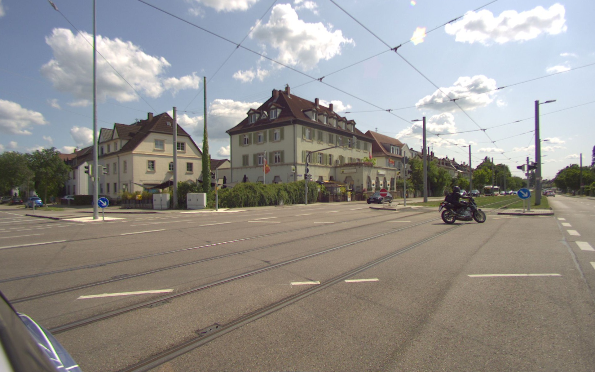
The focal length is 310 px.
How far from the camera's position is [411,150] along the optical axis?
7483 centimetres

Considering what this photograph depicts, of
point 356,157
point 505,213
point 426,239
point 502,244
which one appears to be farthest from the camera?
point 356,157

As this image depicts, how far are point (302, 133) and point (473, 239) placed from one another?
33341mm

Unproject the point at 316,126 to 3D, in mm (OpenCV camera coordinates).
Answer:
(3205, -7751, 42541)

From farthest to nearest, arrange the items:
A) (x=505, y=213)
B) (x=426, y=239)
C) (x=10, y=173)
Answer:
(x=10, y=173)
(x=505, y=213)
(x=426, y=239)

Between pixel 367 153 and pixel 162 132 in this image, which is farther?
pixel 367 153

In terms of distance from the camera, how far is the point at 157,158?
4423cm

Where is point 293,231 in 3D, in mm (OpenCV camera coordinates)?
(30, 1473, 10087)

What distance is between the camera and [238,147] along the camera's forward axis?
151ft

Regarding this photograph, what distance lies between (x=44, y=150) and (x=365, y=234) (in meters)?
47.2

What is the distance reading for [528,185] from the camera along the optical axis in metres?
16.9

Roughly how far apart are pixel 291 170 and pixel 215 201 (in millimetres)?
12619

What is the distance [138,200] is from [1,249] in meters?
27.3

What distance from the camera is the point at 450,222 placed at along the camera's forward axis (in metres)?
12.1

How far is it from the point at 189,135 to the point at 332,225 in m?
41.0

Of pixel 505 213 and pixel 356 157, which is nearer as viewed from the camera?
pixel 505 213

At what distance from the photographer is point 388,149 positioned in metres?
64.4

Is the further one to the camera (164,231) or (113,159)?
(113,159)

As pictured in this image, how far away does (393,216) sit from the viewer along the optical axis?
1510 cm

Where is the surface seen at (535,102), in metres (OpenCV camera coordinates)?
(20.54, -6.75, 26.18)

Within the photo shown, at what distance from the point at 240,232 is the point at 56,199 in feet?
201

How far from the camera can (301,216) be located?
49.7ft

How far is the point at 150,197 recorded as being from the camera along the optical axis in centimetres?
3218
